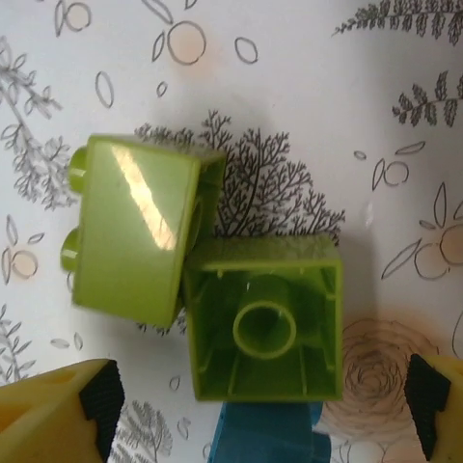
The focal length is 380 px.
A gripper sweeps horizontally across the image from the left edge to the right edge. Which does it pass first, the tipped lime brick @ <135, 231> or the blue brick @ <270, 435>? the tipped lime brick
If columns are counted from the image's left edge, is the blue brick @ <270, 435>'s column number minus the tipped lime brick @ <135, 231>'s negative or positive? positive
